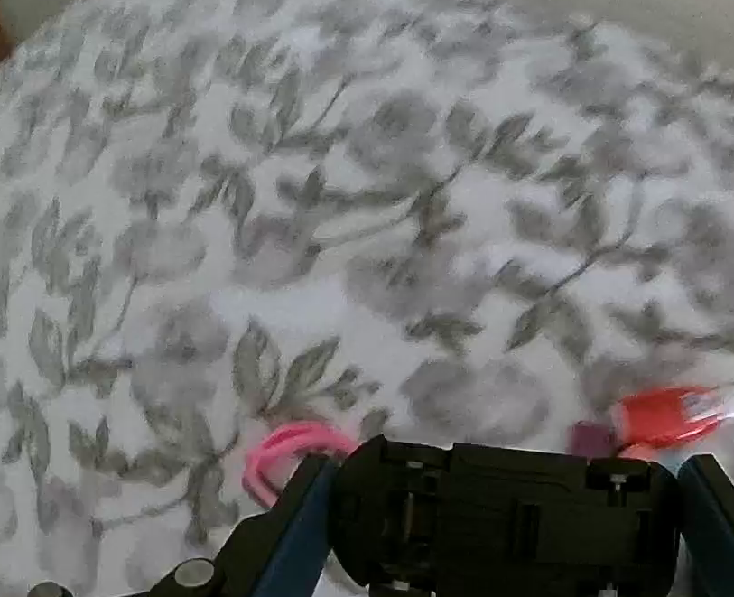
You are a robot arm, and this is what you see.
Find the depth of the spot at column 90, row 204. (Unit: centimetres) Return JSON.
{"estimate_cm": 36.2}

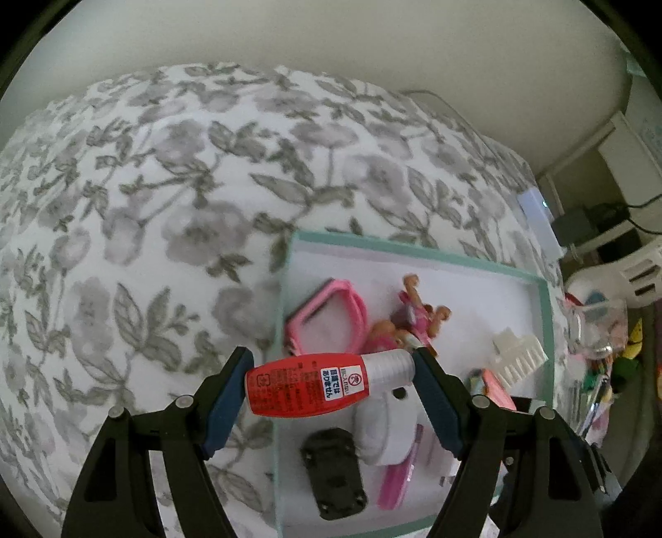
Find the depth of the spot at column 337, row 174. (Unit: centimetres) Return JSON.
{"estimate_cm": 22.6}

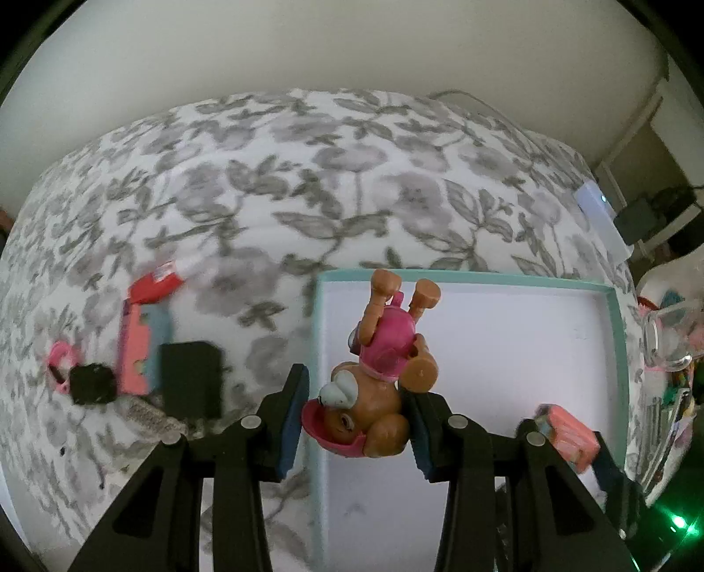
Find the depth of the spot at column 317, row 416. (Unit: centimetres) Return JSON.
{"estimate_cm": 9.4}

